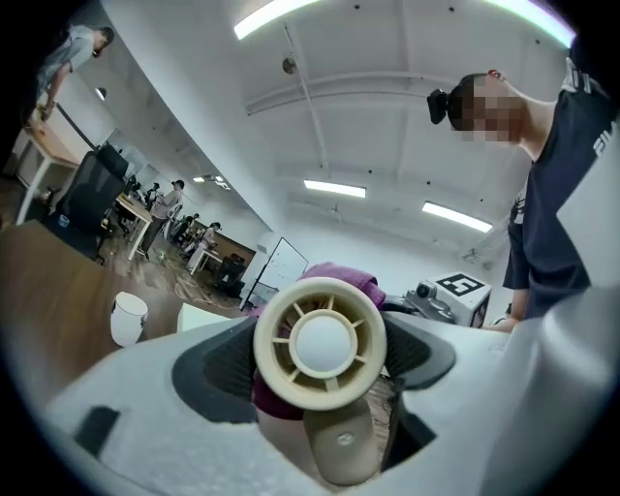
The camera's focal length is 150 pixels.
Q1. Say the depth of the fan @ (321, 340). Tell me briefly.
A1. Relative to the camera, the fan @ (321, 340) sits at a depth of 8.5 centimetres.

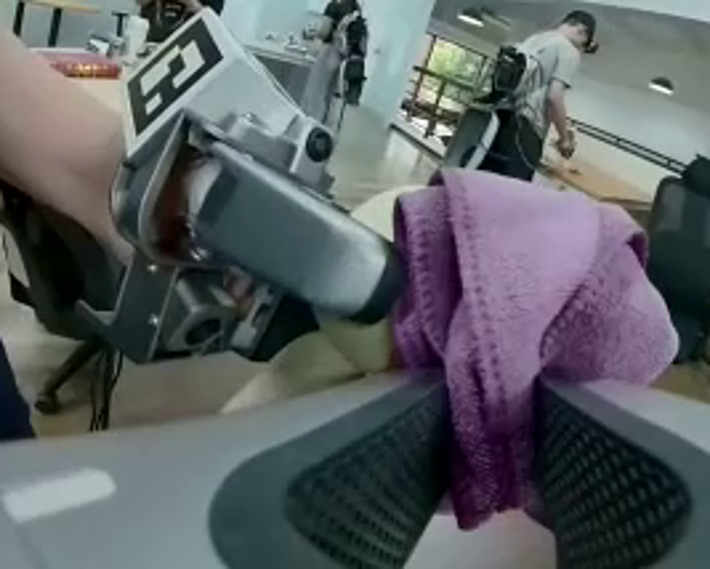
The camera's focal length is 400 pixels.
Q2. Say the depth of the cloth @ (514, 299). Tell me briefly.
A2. Relative to the camera, the cloth @ (514, 299) sits at a depth of 10.0 centimetres.

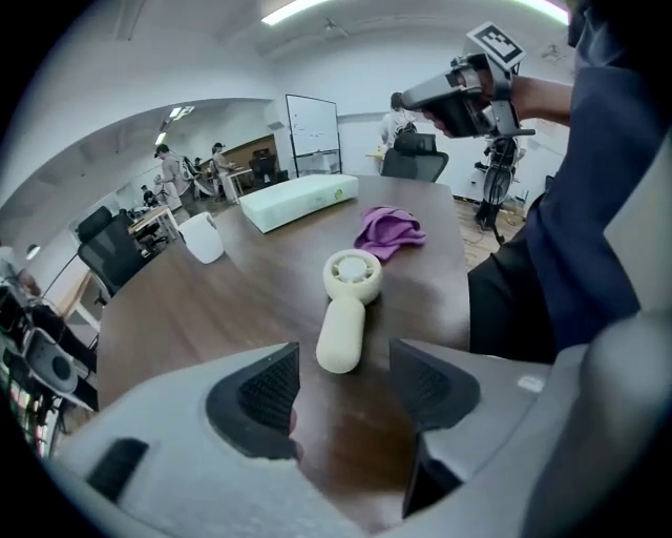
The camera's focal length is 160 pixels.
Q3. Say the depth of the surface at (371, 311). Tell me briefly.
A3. Relative to the camera, the surface at (371, 311) sits at a depth of 18.6 centimetres.

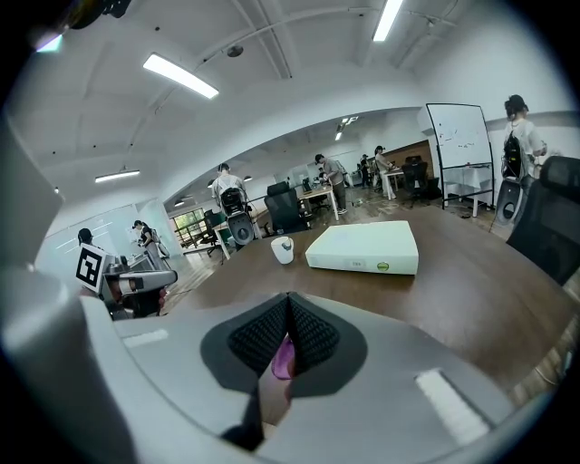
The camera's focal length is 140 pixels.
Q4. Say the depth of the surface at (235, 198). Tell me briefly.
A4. Relative to the camera, the surface at (235, 198) sits at a depth of 175.9 centimetres.

